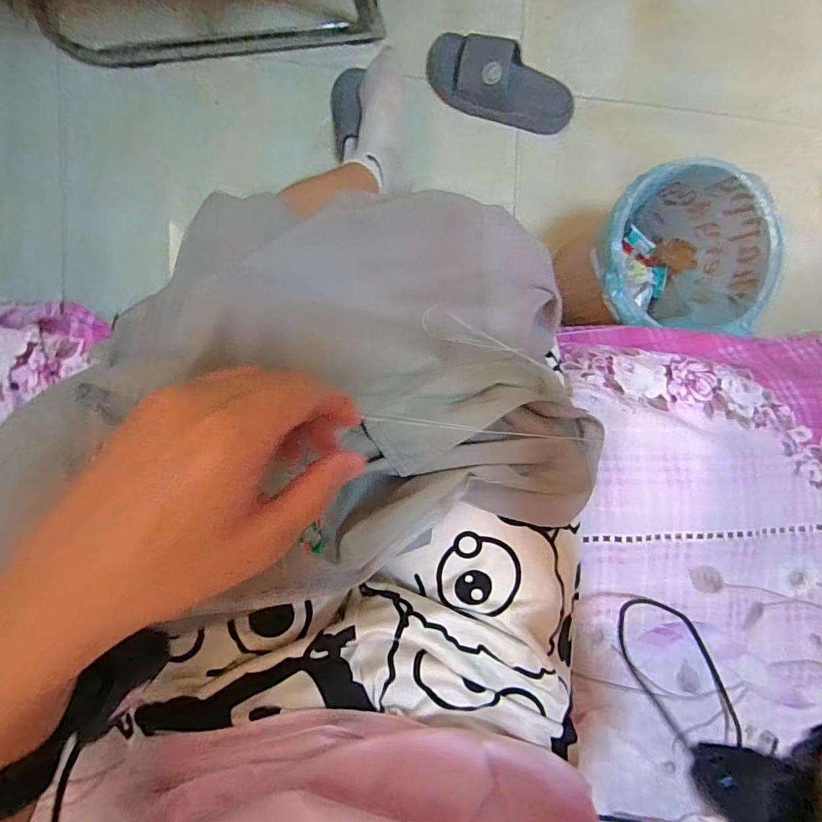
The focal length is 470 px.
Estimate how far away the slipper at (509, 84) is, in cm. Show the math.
Edge pixels: (426, 59), (574, 101)
True size across the line of sight ≈ 27.0 cm
Size in the image = sqrt((574 - 426)^2 + (101 - 59)^2) = 154 px
Depth = focal length * true size / size in the image = 470 * 27.0 / 154 = 82.4 cm
